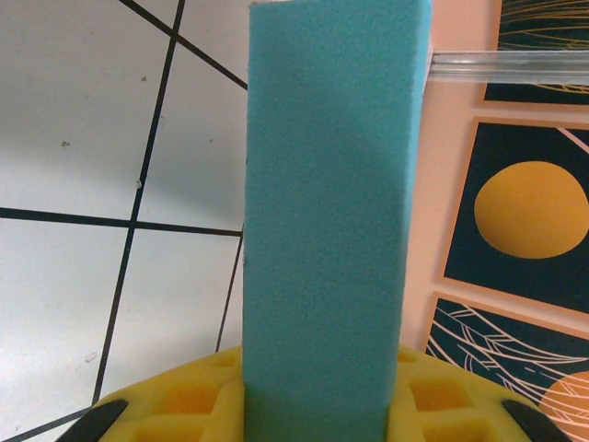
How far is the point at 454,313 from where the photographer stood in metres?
0.698

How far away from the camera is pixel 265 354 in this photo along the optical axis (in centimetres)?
6.7

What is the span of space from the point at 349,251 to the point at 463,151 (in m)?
0.740

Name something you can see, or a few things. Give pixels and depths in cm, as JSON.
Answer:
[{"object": "box", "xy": [327, 230], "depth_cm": 6.3}]

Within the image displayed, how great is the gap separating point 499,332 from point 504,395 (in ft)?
2.343

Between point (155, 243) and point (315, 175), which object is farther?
point (155, 243)

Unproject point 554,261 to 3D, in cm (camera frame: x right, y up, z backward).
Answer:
(46.4, -6.7, -64.0)

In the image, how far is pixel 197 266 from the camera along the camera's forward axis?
240 mm

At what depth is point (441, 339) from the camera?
2.307 feet

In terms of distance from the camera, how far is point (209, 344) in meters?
0.271

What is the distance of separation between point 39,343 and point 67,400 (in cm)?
3.9

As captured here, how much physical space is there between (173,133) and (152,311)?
104 mm

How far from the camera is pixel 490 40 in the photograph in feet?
2.081

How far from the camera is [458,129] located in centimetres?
71.7

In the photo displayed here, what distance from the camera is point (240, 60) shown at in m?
0.233

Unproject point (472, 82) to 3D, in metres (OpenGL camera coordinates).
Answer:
(0.354, 0.277, -0.710)

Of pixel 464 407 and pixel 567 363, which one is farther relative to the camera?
pixel 567 363

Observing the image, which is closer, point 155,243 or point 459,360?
point 155,243
